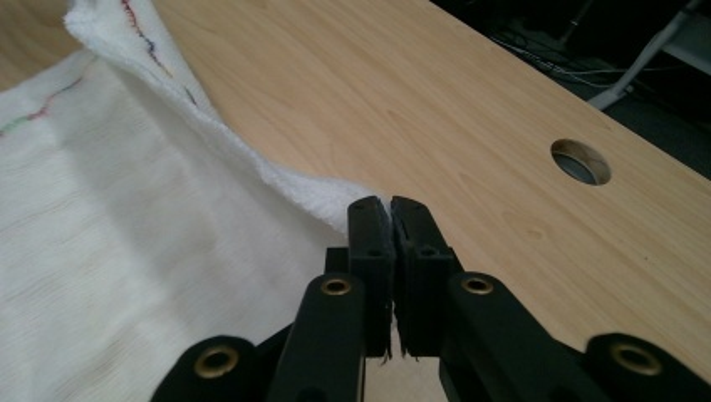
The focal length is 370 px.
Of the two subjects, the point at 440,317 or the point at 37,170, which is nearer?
the point at 440,317

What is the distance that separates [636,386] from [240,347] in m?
0.057

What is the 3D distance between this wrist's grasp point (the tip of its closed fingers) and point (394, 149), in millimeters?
157

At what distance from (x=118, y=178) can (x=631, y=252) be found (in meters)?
0.326

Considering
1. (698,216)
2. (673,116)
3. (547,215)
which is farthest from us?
(673,116)

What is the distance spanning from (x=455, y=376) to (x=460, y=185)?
0.194 meters

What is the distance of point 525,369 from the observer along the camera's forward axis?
0.051m

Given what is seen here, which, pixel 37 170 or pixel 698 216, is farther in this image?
pixel 698 216

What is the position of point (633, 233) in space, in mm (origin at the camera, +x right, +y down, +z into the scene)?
(194, 23, 252)

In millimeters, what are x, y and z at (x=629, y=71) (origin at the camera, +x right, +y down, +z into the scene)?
(1152, -544, 1516)

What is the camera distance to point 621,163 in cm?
29.8

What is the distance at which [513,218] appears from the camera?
0.793 feet

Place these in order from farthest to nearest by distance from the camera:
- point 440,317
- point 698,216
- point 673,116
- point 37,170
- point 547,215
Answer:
point 673,116
point 698,216
point 547,215
point 37,170
point 440,317

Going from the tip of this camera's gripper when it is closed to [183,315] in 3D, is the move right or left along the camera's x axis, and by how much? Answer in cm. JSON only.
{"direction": "left", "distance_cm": 9.0}

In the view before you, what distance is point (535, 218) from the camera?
0.245 metres

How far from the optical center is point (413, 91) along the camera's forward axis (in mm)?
308

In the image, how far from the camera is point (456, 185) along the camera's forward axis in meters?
0.252

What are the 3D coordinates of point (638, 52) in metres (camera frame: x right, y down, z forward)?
(1.310, -0.686, 1.674)

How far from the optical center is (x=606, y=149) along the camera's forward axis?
1.002 ft

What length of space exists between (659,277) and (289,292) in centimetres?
23.4

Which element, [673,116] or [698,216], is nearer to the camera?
[698,216]

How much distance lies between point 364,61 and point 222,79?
124 millimetres

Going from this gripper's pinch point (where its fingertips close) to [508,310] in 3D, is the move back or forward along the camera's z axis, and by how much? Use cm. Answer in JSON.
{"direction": "back", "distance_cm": 5.0}

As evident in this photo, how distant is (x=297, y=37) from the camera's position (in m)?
0.329

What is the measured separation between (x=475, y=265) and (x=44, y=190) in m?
0.245

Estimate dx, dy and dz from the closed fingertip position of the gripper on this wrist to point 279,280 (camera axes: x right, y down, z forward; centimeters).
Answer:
(-4.7, 3.4, 7.3)

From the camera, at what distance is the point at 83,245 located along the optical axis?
18.3cm
